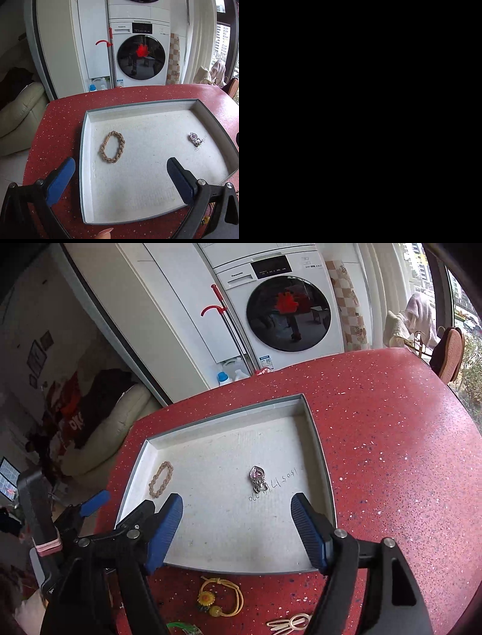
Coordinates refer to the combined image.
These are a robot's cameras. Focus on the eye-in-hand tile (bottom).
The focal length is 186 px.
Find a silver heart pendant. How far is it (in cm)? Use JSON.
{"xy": [258, 477], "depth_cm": 21.5}
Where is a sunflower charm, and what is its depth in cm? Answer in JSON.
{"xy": [206, 598], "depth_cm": 14.8}
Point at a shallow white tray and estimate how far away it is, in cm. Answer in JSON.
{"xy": [325, 484], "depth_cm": 16.3}
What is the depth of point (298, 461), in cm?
21.3
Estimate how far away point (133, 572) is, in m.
0.050
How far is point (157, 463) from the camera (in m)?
0.326
